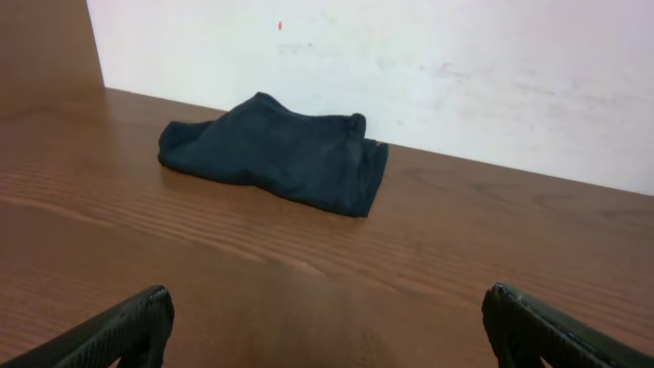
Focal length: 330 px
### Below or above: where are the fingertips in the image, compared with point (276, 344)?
Above

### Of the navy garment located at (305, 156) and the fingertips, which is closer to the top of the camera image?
The navy garment located at (305, 156)

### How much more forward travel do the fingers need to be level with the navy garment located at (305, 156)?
34.4 centimeters

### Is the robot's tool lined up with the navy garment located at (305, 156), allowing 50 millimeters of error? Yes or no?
No

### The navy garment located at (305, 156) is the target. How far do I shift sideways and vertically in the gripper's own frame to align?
Left by 3.2 centimeters; down by 9.0 centimeters

